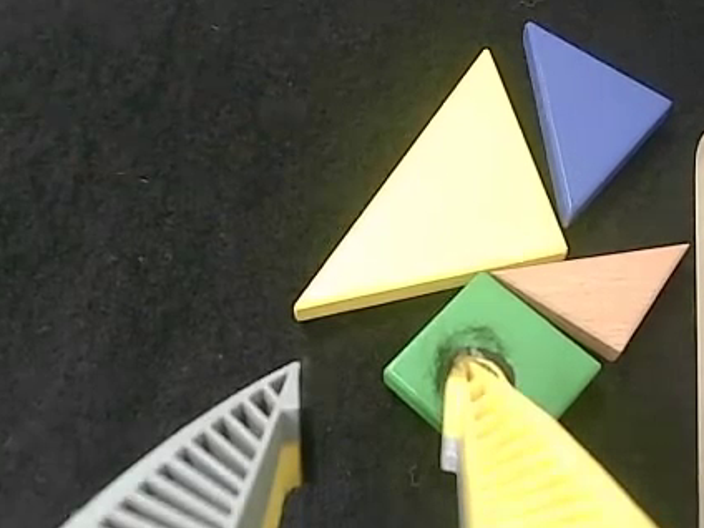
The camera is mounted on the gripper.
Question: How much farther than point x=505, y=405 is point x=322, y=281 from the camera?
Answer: Approximately 57 mm.

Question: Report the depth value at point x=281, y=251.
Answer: Around 193 mm.

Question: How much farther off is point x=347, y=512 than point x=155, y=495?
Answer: Approximately 65 mm.

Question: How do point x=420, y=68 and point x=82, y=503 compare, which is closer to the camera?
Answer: Point x=82, y=503 is in front.

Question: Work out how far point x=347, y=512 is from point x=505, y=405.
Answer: Just about 58 mm.

